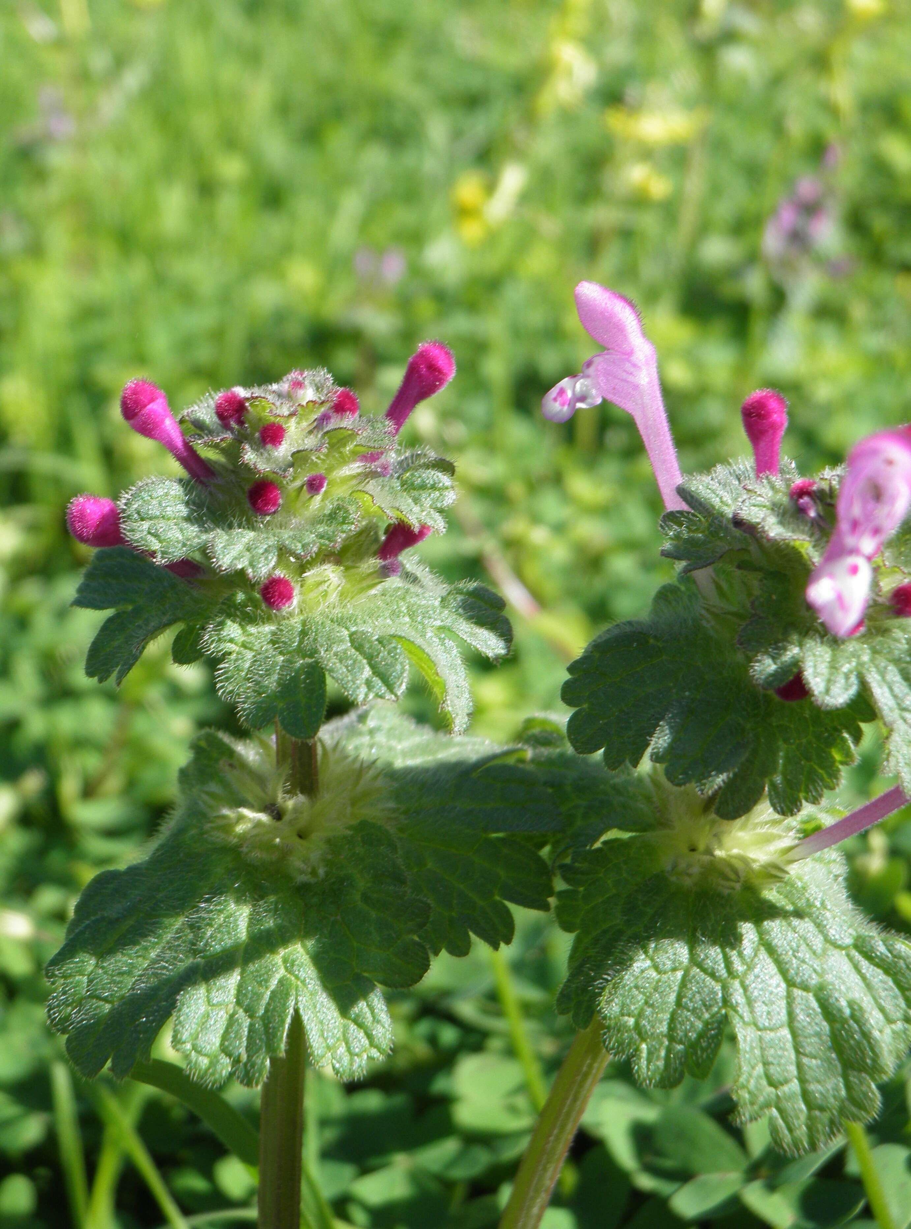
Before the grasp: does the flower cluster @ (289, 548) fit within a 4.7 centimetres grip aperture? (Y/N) Y
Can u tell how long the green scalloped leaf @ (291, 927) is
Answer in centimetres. 3 centimetres
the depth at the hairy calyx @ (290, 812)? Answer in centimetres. 9 centimetres
